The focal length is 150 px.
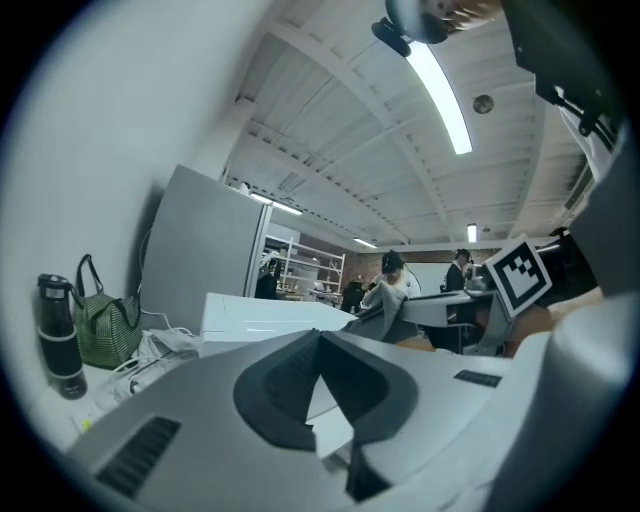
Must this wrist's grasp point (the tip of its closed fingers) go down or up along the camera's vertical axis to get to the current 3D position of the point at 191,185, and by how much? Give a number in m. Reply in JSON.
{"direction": "up", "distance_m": 0.365}

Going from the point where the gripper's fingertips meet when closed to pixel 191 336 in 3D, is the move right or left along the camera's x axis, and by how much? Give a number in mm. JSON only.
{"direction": "left", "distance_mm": 547}

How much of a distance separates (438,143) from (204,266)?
8.663ft

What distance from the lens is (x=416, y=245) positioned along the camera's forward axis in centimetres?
459.8

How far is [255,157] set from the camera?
2318mm

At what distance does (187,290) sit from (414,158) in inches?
101.70

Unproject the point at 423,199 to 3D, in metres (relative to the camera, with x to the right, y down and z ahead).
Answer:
(2.172, -1.071, 2.631)

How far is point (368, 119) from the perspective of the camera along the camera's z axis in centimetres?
137.0

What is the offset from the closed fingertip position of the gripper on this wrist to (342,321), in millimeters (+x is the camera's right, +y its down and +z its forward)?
(65, 152, 305)

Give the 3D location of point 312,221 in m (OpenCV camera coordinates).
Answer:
(-0.153, -0.918, 4.519)

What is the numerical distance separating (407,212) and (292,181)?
278.0cm

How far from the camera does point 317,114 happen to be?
56.26 inches

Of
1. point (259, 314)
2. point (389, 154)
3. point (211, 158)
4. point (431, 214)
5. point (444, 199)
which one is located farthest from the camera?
point (431, 214)

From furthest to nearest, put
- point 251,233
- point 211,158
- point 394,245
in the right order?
1. point 394,245
2. point 211,158
3. point 251,233

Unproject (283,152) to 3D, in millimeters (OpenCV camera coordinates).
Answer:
(-548, -1601, 2146)

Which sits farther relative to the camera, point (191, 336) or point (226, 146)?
point (226, 146)

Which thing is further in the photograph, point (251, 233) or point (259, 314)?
point (251, 233)

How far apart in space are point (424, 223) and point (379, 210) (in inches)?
54.46

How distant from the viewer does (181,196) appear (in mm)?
524

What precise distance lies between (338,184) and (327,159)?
2.333 ft

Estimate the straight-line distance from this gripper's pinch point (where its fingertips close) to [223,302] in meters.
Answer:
0.37

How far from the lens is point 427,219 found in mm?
3320

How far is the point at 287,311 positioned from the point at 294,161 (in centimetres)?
252.2

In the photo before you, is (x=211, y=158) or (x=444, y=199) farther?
(x=444, y=199)

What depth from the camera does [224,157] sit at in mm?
1172

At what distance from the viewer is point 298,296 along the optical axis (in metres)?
2.71

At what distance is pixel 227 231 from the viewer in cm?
70.2
